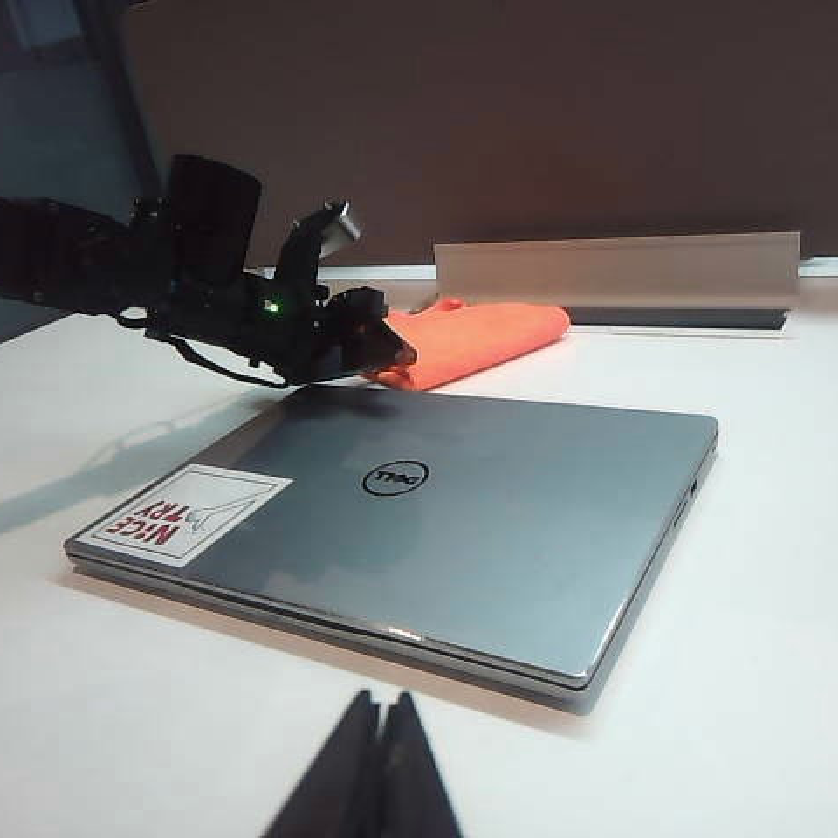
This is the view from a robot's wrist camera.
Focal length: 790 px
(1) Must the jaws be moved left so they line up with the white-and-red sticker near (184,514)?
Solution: yes
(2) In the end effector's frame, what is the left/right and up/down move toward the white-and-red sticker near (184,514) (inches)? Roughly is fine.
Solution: 6 in left; 8 in down
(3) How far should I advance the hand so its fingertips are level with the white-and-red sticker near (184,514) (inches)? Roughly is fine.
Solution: 12 in
